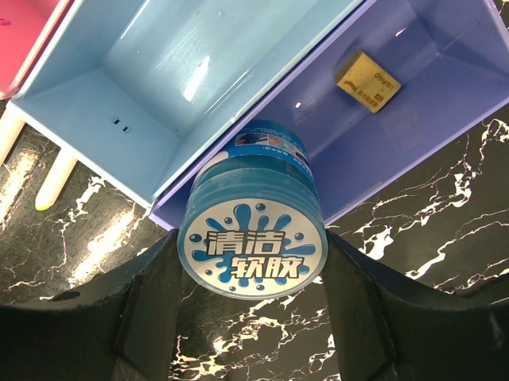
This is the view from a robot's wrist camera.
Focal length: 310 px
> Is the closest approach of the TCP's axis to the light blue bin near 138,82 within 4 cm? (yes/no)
no
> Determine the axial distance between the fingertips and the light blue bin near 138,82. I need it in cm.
around 9.7 cm
